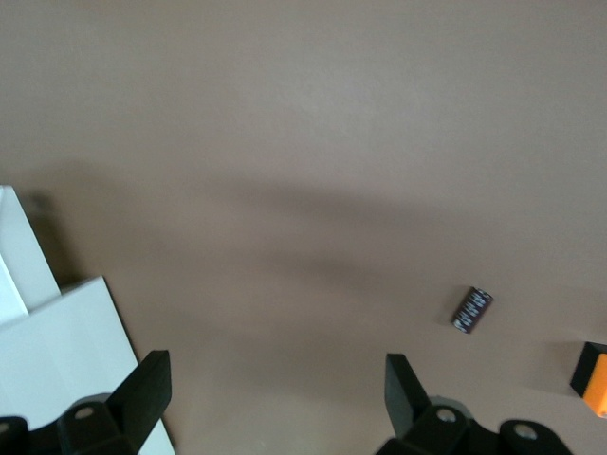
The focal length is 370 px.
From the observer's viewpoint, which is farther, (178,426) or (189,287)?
(178,426)

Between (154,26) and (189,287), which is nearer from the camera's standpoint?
(154,26)

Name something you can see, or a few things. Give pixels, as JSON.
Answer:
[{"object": "orange box", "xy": [593, 380]}]

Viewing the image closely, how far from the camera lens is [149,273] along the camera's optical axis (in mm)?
579

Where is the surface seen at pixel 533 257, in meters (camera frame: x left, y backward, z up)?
(-0.318, -0.509, -0.040)

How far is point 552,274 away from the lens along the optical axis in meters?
0.512

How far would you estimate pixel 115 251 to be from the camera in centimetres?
57.6

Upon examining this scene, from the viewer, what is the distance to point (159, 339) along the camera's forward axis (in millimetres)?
605

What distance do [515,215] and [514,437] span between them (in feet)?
1.552

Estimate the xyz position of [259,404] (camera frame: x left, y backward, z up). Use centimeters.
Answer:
(7.8, -61.2, -29.4)

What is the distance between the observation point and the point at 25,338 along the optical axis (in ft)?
1.405

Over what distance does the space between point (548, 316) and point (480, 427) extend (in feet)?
1.711

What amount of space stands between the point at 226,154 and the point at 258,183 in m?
0.062

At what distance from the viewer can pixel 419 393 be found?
11.7 centimetres

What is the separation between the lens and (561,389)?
0.548 m

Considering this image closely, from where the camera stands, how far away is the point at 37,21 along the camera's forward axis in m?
0.508

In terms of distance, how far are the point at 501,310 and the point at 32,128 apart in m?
0.745

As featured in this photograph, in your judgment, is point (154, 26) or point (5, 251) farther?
point (154, 26)
